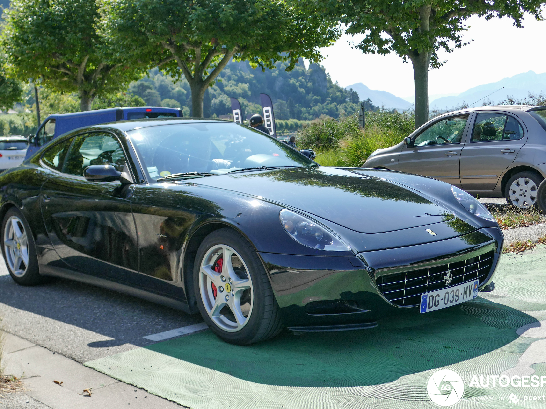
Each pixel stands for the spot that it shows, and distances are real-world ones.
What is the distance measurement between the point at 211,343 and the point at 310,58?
1923 centimetres

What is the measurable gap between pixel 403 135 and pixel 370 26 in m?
3.04

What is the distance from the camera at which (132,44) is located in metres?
20.1

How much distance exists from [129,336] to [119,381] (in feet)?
2.49

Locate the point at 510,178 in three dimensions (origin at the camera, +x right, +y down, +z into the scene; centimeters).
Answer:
(364, -40, 917)

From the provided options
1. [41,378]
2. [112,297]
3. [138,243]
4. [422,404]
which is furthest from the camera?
[112,297]

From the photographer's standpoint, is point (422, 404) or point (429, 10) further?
point (429, 10)

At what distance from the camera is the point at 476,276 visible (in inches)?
143

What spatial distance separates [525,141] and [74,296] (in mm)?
6838

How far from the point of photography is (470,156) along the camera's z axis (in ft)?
31.1

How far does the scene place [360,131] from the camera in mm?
17133

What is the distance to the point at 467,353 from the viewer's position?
317 centimetres

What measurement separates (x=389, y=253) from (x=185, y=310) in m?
1.40

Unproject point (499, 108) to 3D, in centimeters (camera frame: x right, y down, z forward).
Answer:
(354, -150, 933)

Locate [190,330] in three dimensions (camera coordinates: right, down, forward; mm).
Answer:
(-541, 824, 3871)

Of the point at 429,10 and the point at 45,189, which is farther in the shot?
the point at 429,10

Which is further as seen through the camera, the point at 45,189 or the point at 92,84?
the point at 92,84

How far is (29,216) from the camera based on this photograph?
5.19 m

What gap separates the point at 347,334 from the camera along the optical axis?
363 centimetres

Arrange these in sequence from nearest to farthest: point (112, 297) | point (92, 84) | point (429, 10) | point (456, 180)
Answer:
point (112, 297)
point (456, 180)
point (429, 10)
point (92, 84)

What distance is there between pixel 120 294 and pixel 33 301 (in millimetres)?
704

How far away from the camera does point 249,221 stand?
3397mm

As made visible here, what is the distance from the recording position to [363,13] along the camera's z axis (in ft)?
48.1
